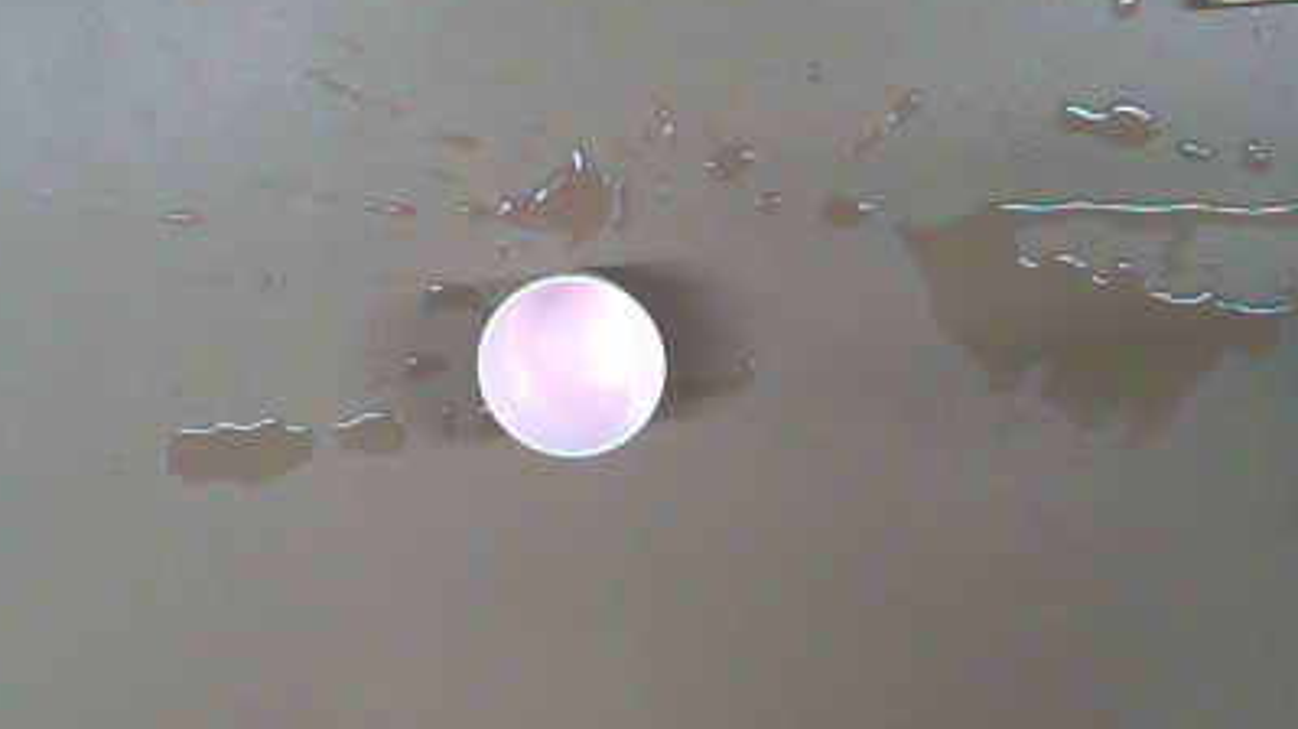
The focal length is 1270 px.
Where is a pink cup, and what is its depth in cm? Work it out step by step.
Position in the image: (567, 353)
Opposite edges: (479, 366), (665, 366)
Apparent size = 665 - 479 = 186 px
True size ~ 7.7 cm
Distance from the camera = focal length * true size / apparent size = 1270 * 7.7 / 186 = 52.6 cm
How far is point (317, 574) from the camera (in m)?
0.631
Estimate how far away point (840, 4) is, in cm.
56.7
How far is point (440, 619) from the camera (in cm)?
63.6
